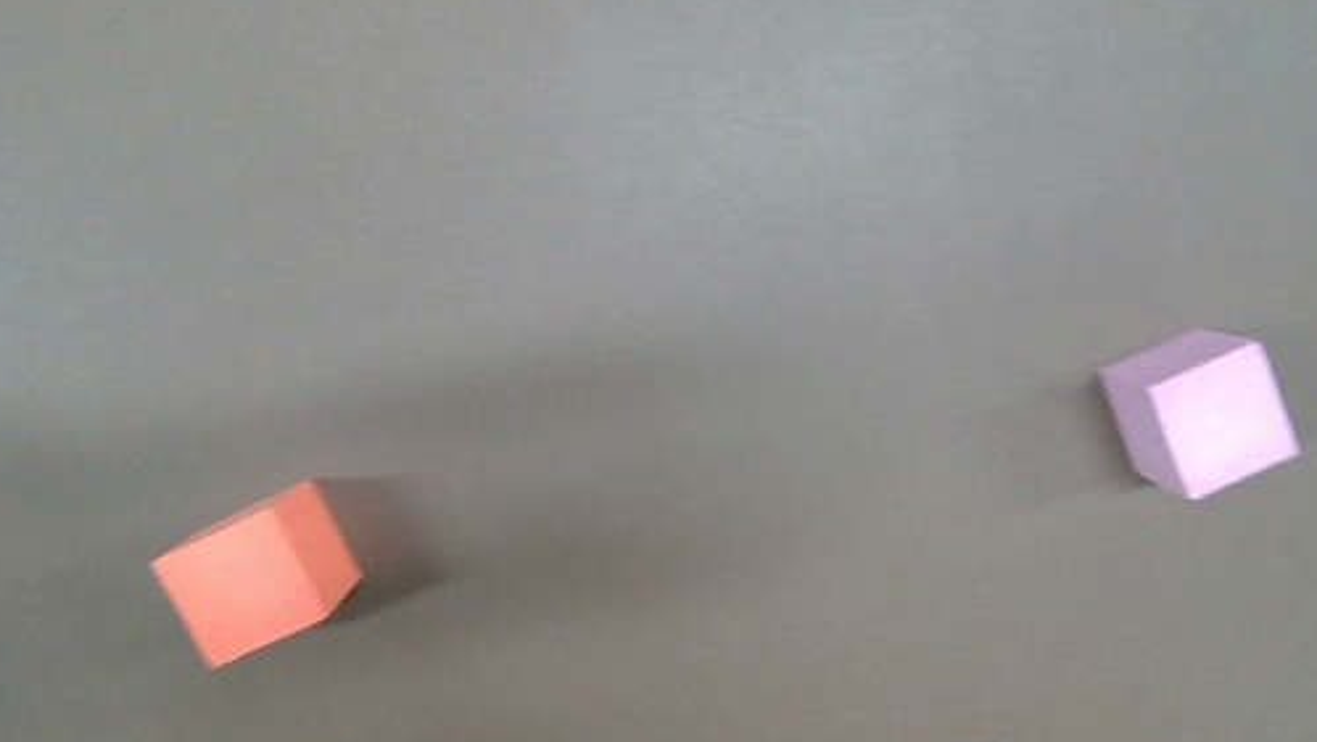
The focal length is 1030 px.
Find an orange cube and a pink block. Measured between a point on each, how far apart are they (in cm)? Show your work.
Orange cube: at (262, 574), depth ≈ 47.5 cm
Pink block: at (1196, 402), depth ≈ 49.0 cm
Difference in the image plane ≈ 45.1 cm
Depth difference = 49.0 - 47.5 = 1.5 cm
Straight-line distance = √(difference in the image plane² + depth difference²) = √(45.1² + 1.5²) = 45.1 cm
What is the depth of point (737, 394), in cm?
53.6
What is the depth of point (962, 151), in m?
0.522
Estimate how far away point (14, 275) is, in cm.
50.3
